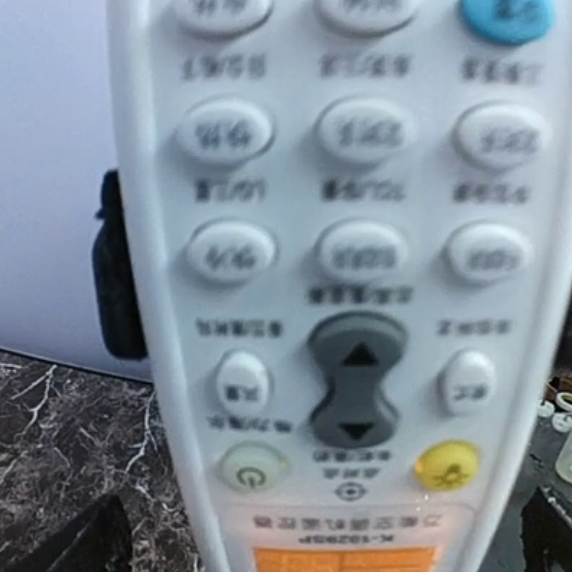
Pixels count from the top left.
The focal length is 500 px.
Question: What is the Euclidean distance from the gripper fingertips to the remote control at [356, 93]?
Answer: 3.3in.

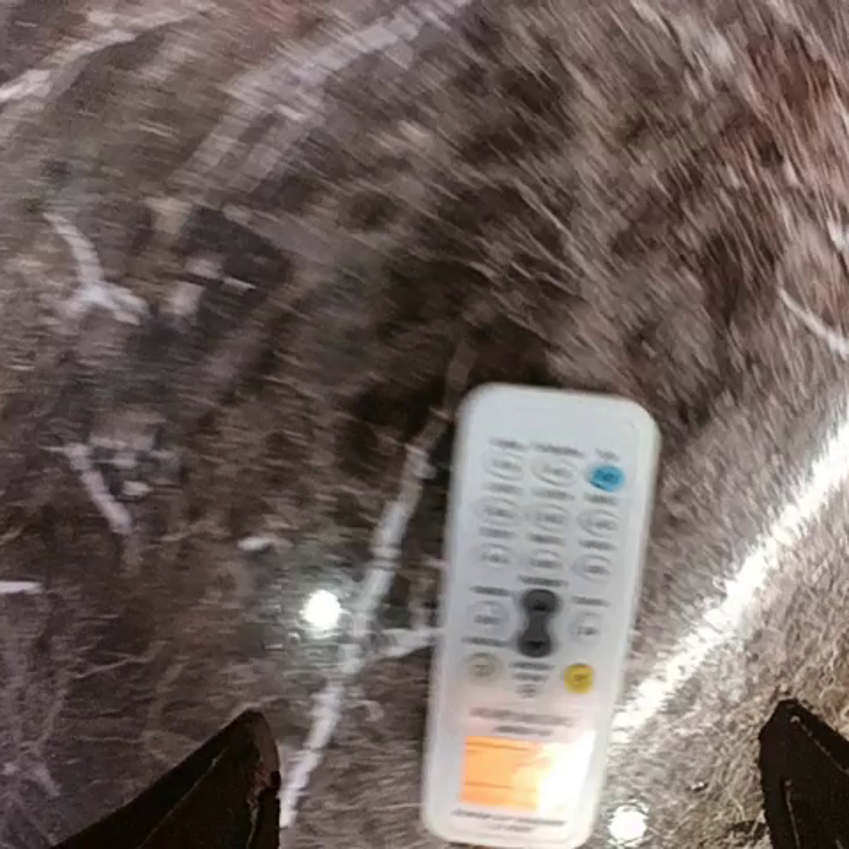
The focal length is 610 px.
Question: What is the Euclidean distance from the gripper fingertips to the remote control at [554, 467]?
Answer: 3.0in.

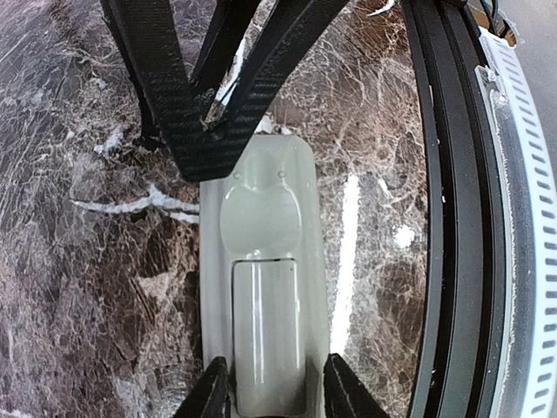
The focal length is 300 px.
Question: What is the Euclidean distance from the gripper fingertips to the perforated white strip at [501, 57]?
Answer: 11.5in.

